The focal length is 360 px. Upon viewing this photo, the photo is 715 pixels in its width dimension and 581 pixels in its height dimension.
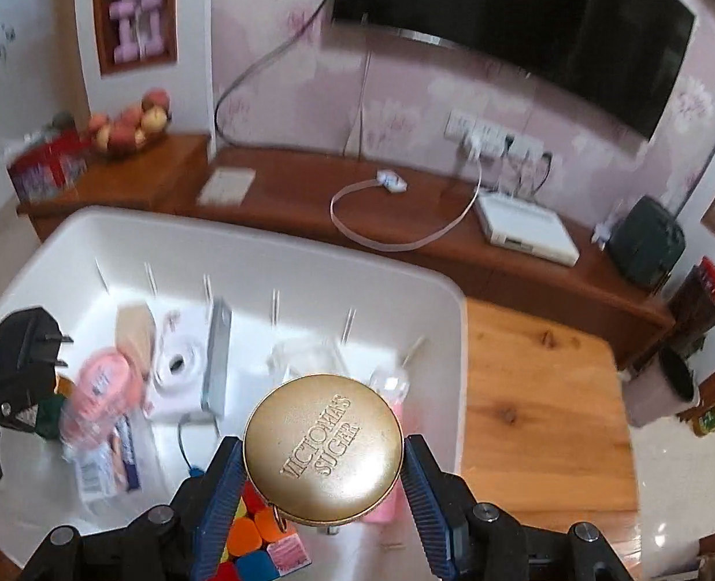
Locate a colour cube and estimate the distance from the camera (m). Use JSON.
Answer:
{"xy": [256, 551], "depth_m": 0.128}

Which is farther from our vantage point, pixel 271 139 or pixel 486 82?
pixel 271 139

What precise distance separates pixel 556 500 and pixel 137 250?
1.302 feet

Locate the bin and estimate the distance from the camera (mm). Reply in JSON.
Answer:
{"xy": [452, 314], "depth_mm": 219}

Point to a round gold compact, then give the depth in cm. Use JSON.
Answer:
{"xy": [323, 452], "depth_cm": 10.1}

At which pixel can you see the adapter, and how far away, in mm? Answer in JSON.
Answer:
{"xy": [28, 357], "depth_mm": 105}

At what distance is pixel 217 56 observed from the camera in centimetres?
85.7

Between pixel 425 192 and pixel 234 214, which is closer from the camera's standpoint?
pixel 234 214

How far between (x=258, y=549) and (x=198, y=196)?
2.984 ft

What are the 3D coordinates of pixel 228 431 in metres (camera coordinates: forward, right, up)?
(0.198, -0.080, -0.086)

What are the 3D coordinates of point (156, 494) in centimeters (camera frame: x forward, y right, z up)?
(15.8, -11.7, -11.5)

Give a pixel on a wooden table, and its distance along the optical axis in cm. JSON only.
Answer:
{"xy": [539, 418], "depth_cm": 26.8}

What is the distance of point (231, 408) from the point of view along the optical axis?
205 mm

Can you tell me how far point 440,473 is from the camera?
0.293 feet

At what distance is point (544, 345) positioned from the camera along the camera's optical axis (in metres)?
0.326

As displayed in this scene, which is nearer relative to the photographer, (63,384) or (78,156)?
(63,384)

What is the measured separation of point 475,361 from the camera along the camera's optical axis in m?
0.296

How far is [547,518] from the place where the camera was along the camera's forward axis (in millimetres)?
207

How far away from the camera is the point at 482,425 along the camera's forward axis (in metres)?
0.256

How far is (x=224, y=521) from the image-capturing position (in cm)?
7.6

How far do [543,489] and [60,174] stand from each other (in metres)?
1.084

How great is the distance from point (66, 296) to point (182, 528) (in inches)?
10.36
